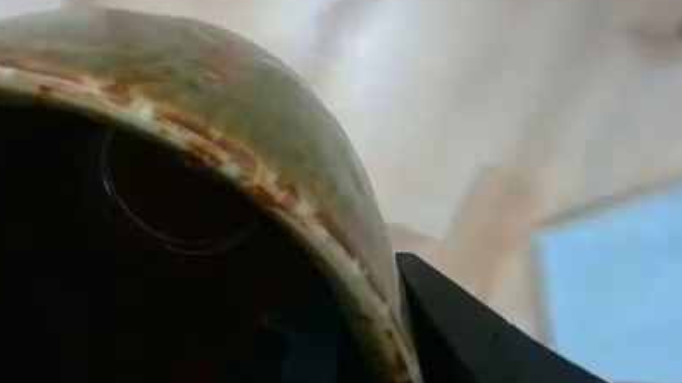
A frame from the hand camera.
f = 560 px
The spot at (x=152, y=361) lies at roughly 13.7 centimetres from the camera.
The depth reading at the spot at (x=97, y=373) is 12.9 centimetres.
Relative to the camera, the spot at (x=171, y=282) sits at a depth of 15.5 centimetres.
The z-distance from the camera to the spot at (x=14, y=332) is 12.4 centimetres.
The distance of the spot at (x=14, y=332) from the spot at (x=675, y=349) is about 43.5 centimetres.
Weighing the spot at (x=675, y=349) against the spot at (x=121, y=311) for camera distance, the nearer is the spot at (x=121, y=311).
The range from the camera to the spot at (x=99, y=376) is 12.9 centimetres.
